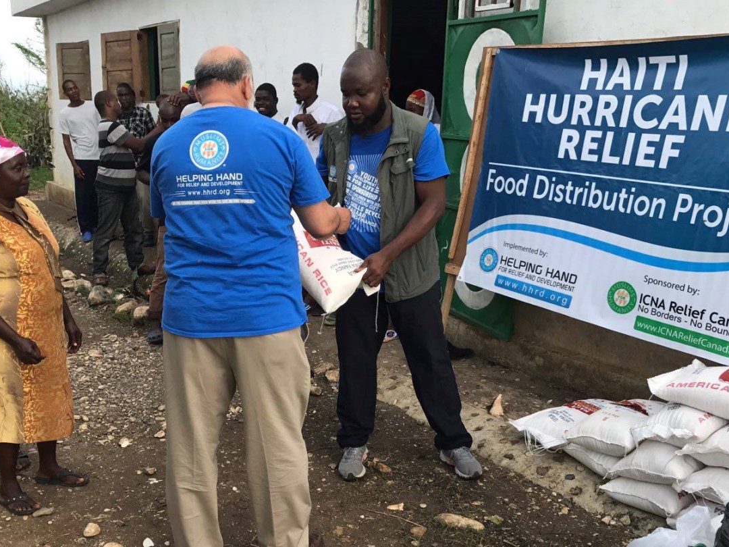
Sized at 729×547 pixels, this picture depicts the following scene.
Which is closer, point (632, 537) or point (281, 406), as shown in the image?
point (281, 406)

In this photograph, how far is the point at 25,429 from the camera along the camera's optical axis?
2.84 meters

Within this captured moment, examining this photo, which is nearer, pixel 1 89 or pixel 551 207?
pixel 551 207

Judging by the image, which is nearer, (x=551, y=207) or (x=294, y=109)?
(x=551, y=207)

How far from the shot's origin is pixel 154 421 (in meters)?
3.91

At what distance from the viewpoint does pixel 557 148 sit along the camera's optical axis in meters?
3.85

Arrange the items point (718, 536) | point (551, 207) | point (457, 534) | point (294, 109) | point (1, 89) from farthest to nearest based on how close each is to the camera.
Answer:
point (1, 89) → point (294, 109) → point (551, 207) → point (457, 534) → point (718, 536)

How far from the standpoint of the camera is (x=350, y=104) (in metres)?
2.86

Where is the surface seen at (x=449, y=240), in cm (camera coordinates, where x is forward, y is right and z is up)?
(478, 58, 23)

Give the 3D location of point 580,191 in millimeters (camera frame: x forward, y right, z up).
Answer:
(3762, 1143, 436)

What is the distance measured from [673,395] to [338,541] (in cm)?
152

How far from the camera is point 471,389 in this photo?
165 inches

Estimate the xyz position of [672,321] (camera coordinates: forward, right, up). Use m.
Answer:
(3.41, 1.47, -0.23)

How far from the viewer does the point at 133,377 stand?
4.55 meters

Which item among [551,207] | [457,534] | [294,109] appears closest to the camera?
[457,534]

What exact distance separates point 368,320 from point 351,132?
85 centimetres

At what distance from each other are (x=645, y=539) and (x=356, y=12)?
14.0 feet

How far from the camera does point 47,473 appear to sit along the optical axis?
317cm

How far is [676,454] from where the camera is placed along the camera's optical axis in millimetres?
2897

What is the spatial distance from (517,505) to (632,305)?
1.19 meters

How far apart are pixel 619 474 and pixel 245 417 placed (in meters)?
1.72

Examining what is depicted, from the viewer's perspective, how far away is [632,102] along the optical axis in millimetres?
3516

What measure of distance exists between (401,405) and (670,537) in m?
1.90
